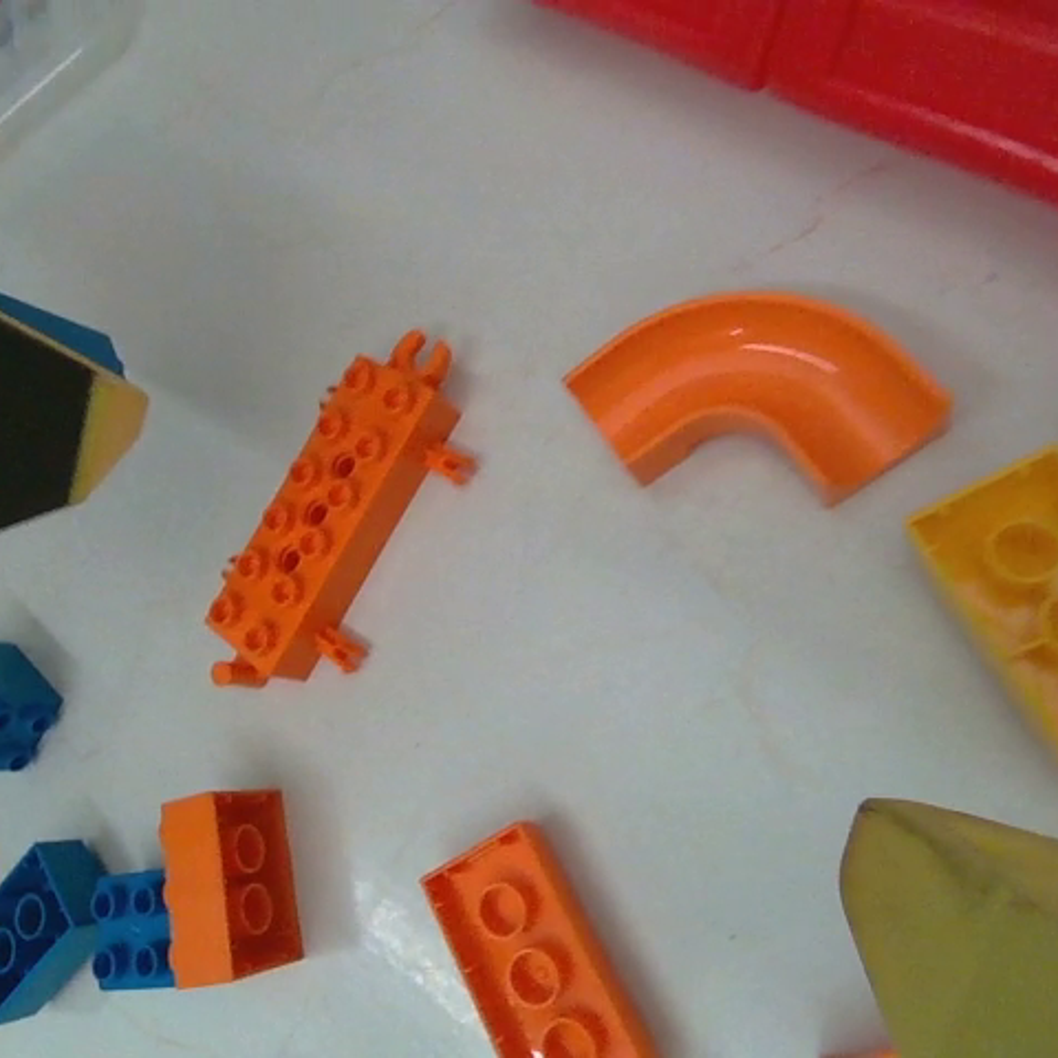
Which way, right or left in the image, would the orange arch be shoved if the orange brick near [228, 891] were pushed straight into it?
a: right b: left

a: right

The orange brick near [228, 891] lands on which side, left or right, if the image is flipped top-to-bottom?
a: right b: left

b: left

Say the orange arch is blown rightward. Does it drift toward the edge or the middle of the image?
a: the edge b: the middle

a: the edge

